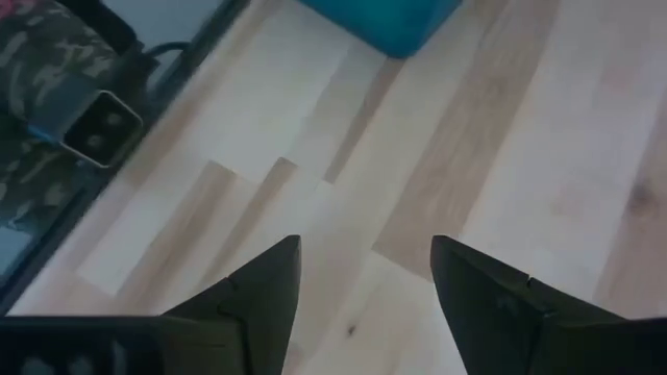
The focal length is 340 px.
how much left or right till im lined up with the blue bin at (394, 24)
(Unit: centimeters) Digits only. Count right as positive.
+3.1
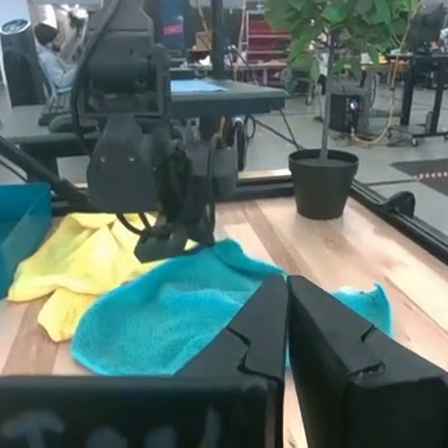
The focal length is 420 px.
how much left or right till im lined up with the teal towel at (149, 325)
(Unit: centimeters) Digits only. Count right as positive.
-11.0
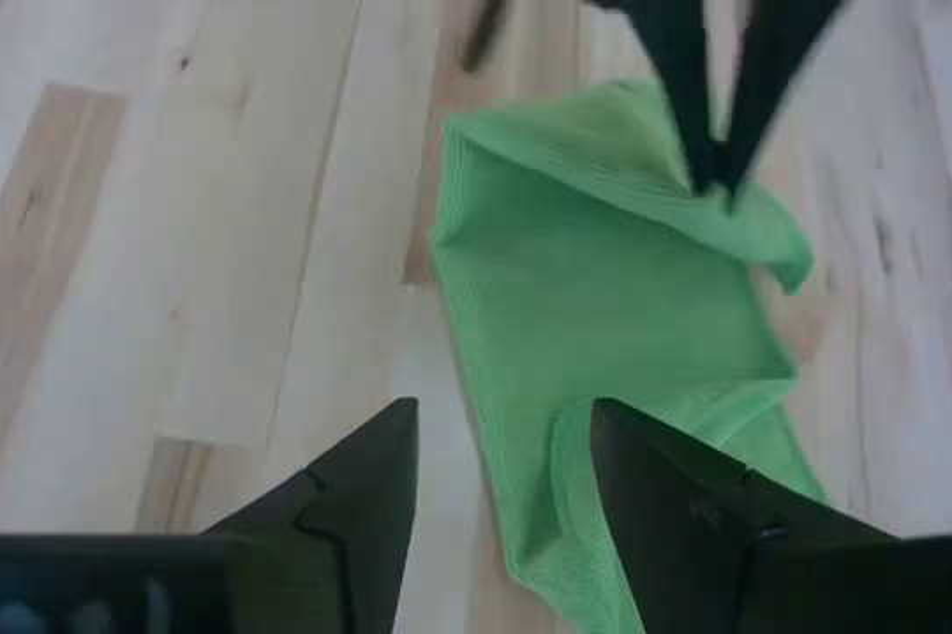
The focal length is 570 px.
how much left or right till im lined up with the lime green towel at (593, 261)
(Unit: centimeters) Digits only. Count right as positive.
+5.7
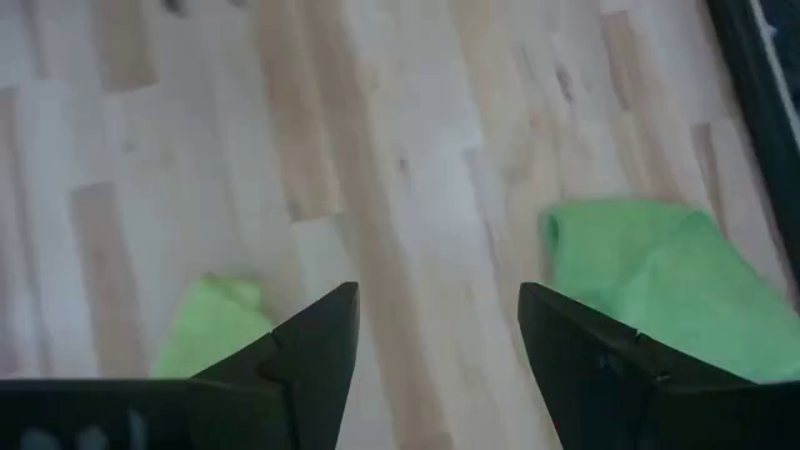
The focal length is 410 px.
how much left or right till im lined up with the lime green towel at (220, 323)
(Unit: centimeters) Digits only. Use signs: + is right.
-14.5
